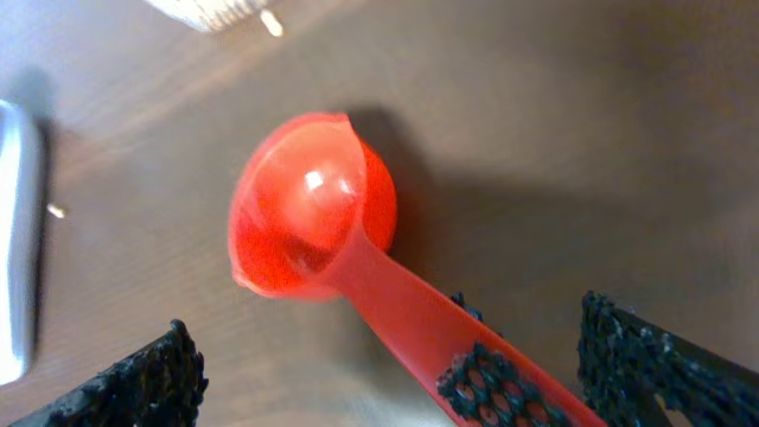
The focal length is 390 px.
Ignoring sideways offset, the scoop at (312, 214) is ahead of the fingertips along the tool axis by 7 centimetres.
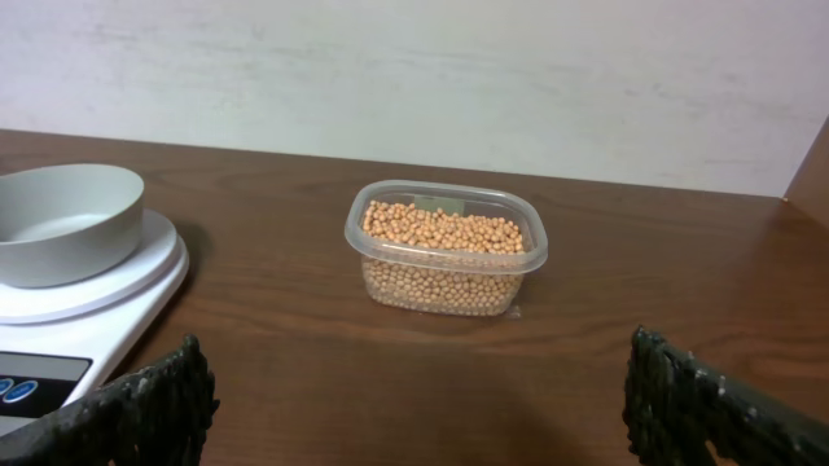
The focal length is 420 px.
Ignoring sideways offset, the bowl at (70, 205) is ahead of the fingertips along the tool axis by 25 centimetres.
